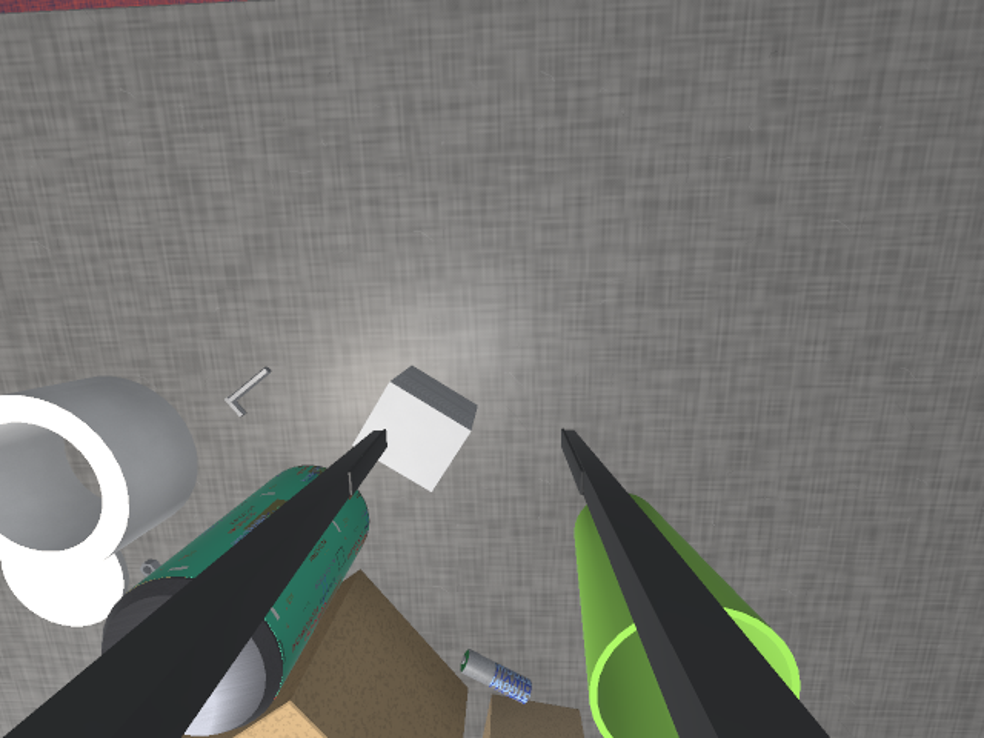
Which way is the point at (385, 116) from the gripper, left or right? It's left for the point at (385, 116).
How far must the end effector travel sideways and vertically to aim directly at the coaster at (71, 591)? 293 millimeters left and 154 millimeters down to line up with the coaster.
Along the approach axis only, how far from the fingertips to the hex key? Around 93 millimeters forward.
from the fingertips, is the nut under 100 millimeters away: No
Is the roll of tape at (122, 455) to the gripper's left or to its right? I'm going with left.
